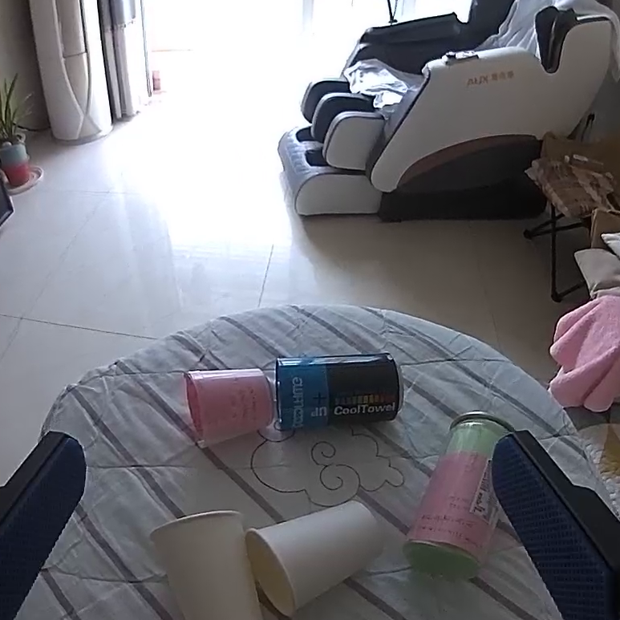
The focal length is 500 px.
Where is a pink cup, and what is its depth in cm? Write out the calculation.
Location: (231, 403)
Opposite edges: (189, 410), (271, 393)
Size in pixels = √((271 - 189)² + (410 - 393)²) = 84 px
Physical size ≈ 7.3 cm
Depth = focal length × physical size / size in pixels = 500 × 7.3 / 84 = 43.5 cm
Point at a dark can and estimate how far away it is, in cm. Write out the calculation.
Location: (320, 389)
Opposite edges: (276, 395), (401, 387)
Size in pixels = √((401 - 276)² + (395 - 387)²) = 125 px
Physical size ≈ 11.1 cm
Depth = focal length × physical size / size in pixels = 500 × 11.1 / 125 = 44.4 cm
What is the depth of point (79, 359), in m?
1.392
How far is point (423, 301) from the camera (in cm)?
163.7
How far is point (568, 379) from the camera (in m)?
0.854
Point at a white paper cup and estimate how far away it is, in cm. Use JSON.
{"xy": [302, 556], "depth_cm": 30.6}
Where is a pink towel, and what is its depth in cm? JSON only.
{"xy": [614, 349], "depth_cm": 76.5}
